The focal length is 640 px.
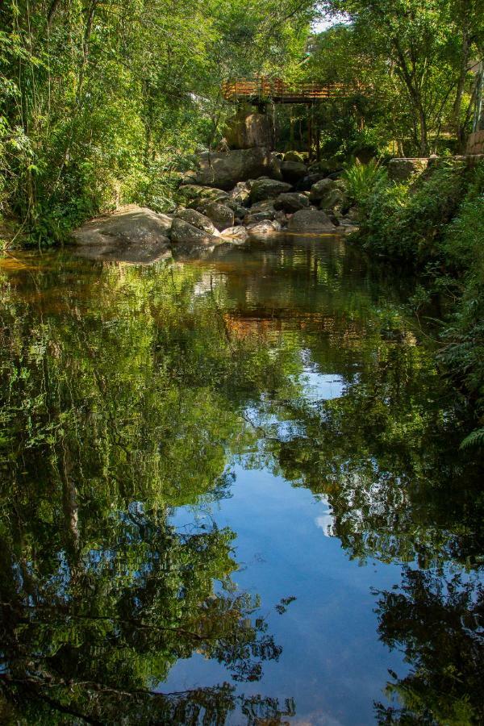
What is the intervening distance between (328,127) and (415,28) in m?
11.9

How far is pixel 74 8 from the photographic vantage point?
42.3ft

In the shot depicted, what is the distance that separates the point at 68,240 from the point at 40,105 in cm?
401

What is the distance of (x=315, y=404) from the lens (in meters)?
4.72

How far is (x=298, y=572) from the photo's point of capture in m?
2.72

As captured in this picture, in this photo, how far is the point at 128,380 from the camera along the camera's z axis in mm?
5211

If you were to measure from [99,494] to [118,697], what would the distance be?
4.51 ft

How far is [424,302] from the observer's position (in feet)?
27.1

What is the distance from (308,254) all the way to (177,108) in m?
9.57

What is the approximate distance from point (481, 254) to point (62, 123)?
1163 centimetres

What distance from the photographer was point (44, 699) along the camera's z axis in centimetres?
203

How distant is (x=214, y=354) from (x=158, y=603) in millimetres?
3762

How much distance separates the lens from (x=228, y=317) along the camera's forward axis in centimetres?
784

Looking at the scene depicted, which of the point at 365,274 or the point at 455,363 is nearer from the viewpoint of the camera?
the point at 455,363

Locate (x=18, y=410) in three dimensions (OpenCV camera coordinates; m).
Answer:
(-1.59, 0.33, 4.55)

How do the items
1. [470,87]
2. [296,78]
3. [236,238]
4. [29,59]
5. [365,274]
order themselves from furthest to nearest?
[296,78], [470,87], [236,238], [365,274], [29,59]

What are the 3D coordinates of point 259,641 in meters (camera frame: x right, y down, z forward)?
(0.06, 1.01, 2.32)

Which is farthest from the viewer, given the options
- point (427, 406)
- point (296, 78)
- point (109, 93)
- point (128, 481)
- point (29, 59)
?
point (296, 78)

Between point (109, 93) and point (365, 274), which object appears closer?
point (365, 274)

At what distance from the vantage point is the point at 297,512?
3227 millimetres

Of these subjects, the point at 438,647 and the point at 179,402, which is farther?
the point at 179,402

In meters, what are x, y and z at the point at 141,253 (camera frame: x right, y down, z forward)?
(-2.36, -2.56, 15.05)

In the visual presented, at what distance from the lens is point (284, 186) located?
26484mm
